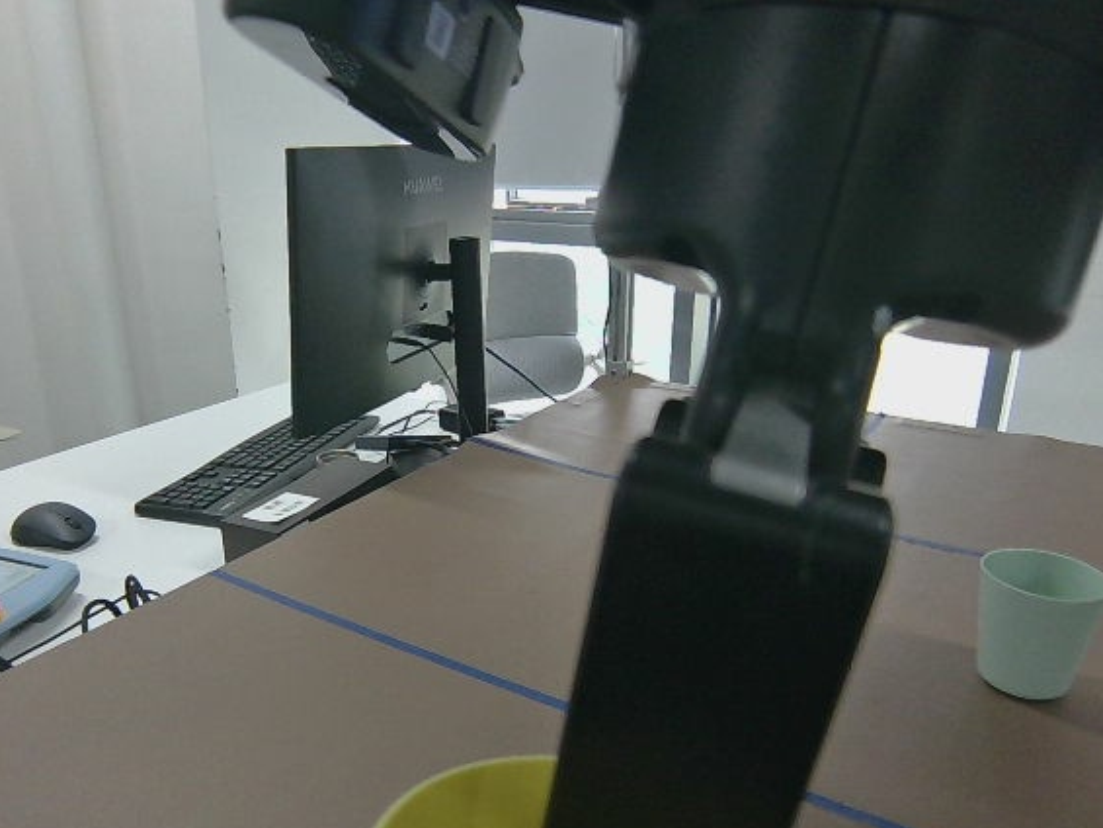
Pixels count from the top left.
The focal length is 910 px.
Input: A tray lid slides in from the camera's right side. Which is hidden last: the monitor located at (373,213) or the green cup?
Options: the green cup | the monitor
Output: the monitor
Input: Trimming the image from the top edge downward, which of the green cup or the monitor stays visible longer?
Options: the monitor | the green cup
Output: the green cup
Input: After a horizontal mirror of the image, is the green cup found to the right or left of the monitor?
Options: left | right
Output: left
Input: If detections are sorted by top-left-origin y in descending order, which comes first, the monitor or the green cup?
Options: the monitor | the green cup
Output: the green cup
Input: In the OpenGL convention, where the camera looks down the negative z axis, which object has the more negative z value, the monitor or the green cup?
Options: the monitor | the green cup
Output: the monitor
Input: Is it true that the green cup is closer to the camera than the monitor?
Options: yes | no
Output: yes
